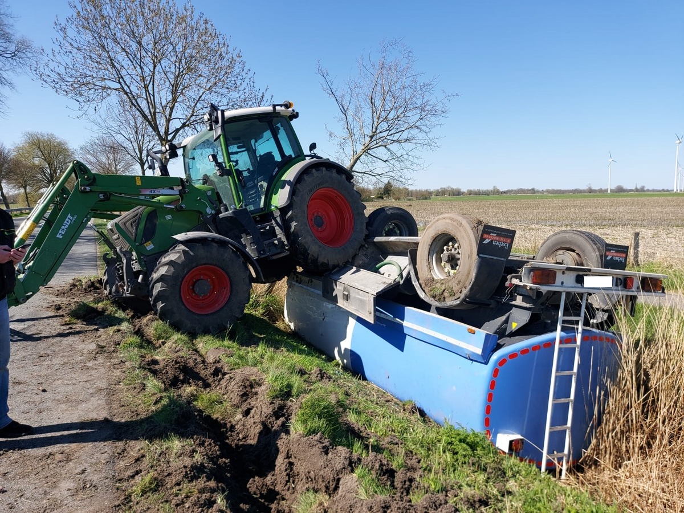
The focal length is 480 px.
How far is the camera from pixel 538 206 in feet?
160

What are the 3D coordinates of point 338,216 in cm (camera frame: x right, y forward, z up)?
(-5, 710, 59)

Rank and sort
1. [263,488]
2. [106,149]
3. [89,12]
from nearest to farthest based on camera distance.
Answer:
1. [263,488]
2. [89,12]
3. [106,149]

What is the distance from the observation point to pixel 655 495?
319cm

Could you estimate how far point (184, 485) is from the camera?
9.27 ft

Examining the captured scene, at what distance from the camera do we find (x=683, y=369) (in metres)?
3.51

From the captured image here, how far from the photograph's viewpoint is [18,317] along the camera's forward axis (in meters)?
6.71

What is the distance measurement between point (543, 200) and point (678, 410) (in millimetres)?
64819

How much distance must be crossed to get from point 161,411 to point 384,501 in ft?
6.34

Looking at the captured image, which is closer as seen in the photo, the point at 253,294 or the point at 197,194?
the point at 197,194

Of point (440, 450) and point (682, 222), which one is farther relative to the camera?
point (682, 222)

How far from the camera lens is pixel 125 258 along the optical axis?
6.19 metres

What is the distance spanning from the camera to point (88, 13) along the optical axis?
1389 cm

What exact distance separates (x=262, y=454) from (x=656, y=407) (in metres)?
2.99

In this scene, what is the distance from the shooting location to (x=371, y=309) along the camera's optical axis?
5188mm

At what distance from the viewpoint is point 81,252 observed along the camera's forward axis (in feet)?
48.4

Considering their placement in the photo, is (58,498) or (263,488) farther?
(263,488)

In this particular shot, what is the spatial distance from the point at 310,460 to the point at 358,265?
3.82m

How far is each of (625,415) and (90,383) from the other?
4594 mm

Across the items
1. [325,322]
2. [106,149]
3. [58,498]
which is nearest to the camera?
[58,498]

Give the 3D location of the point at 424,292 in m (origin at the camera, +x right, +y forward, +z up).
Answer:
(0.87, 5.02, -0.38)

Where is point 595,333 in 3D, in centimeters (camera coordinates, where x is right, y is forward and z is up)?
(206, 389, -63)

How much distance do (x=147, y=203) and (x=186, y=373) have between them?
2.65 m
